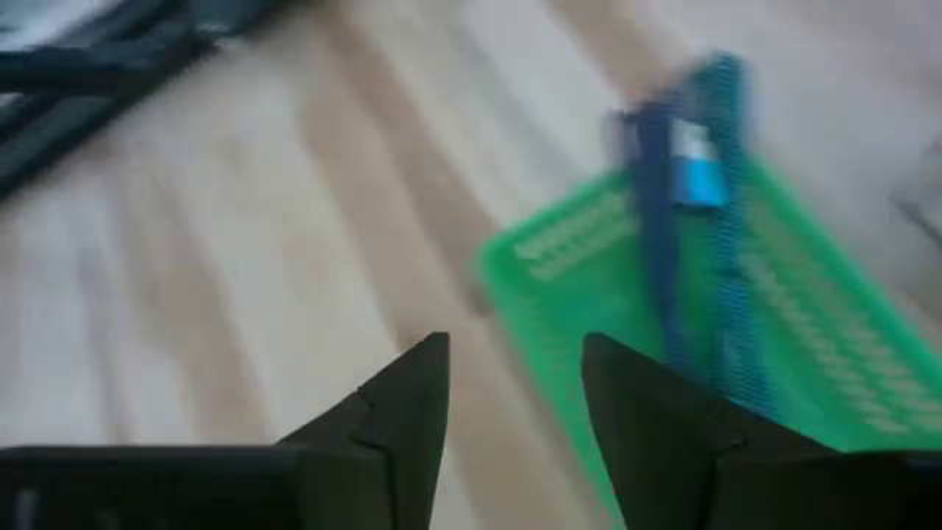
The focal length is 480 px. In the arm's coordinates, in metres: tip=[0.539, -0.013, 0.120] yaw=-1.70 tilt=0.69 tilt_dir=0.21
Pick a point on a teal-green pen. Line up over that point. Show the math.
Teal-green pen: at (727, 221)
Spot straight below the gripper: (552, 371)
Offset right in the image ≈ 0.066 m
Offset up in the image ≈ 0.053 m
Image right, in the arm's axes = (cos(yaw), sin(yaw)) = (cos(-1.70), sin(-1.70)) = (-0.129, -0.992)
Image up, in the arm's axes = (-sin(yaw), cos(yaw)) = (0.992, -0.129)
Move = offset right * image right + offset up * image up = 0.066 * (-0.129, -0.992) + 0.053 * (0.992, -0.129) = (0.044, -0.072) m
Goal = tip + move = (0.539, -0.013) + (0.044, -0.072) = (0.583, -0.085) m
Distance to move = sqrt(0.044^2 + (-0.072)^2) = 0.084 m
Lined up to begin with (within 0.02 m)? 0.084 >= 0.02, so no
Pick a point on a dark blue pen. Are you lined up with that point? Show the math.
Dark blue pen: at (652, 252)
Spot straight below the gripper: (552, 371)
Offset right in the image ≈ 0.039 m
Offset up in the image ≈ 0.042 m
Image right, in the arm's axes = (cos(yaw), sin(yaw)) = (cos(-1.70), sin(-1.70)) = (-0.129, -0.992)
Image up, in the arm's axes = (-sin(yaw), cos(yaw)) = (0.992, -0.129)
Move = offset right * image right + offset up * image up = 0.039 * (-0.129, -0.992) + 0.042 * (0.992, -0.129) = (0.037, -0.044) m
Goal = tip + move = (0.539, -0.013) + (0.037, -0.044) = (0.576, -0.057) m
Distance to move = sqrt(0.037^2 + (-0.044)^2) = 0.057 m
Lined up (within 0.02 m)? 0.057 >= 0.02, so no
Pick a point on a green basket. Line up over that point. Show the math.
Green basket: at (698, 336)
Spot straight below the gripper: (552, 371)
Offset right in the image ≈ 0.055 m
Offset up in the image ≈ 0.013 m
Image right, in the arm's axes = (cos(yaw), sin(yaw)) = (cos(-1.70), sin(-1.70)) = (-0.129, -0.992)
Image up, in the arm's axes = (-sin(yaw), cos(yaw)) = (0.992, -0.129)
Move = offset right * image right + offset up * image up = 0.055 * (-0.129, -0.992) + 0.013 * (0.992, -0.129) = (0.006, -0.056) m
Goal = tip + move = (0.539, -0.013) + (0.006, -0.056) = (0.545, -0.069) m
Distance to move = sqrt(0.006^2 + (-0.056)^2) = 0.056 m
Lined up to begin with (within 0.02 m)? 0.056 >= 0.02, so no
